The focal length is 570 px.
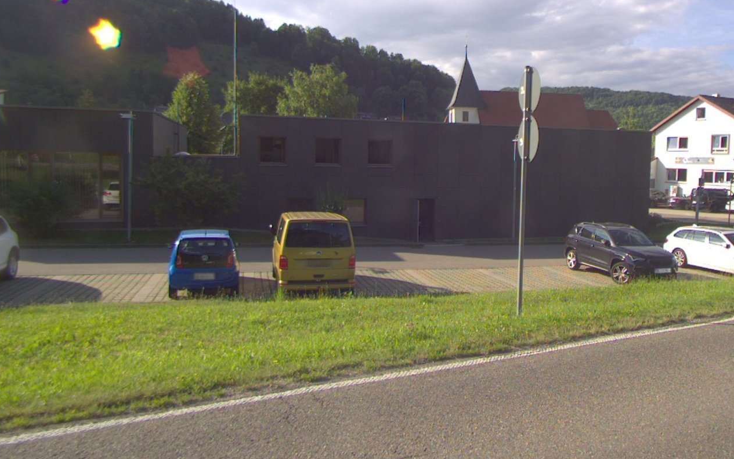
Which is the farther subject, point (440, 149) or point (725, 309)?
point (440, 149)

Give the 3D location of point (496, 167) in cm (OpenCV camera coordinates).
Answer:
(671, -305, 2887)

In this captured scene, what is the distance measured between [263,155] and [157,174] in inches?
309

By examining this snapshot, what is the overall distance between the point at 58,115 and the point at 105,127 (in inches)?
71.3

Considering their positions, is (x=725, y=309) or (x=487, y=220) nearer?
(x=725, y=309)

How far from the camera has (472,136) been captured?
28483 mm

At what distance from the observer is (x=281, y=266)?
13404 millimetres

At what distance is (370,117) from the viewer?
89.4 feet

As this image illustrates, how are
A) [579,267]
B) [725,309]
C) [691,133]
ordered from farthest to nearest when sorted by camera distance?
[691,133], [579,267], [725,309]

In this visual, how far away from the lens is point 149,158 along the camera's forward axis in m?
23.3

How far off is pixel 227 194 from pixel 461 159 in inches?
454

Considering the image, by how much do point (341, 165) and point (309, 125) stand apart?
2.35 m

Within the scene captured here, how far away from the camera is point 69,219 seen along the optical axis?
25.2 metres

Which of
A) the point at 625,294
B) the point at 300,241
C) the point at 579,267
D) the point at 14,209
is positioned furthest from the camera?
the point at 14,209

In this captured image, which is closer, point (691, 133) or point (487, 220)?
point (487, 220)

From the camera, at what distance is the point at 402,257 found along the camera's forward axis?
2041 cm

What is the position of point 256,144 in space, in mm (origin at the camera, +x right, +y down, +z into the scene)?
(-4983, -3731, 26430)

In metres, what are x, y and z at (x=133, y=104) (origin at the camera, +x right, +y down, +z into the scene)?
(-9.84, -5.14, 25.10)

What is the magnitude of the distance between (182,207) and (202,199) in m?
0.94

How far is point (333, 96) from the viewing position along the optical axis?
6566cm

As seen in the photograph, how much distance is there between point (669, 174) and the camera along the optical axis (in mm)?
54364

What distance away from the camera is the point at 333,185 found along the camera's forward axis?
2731cm

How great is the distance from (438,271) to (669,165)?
4983 cm
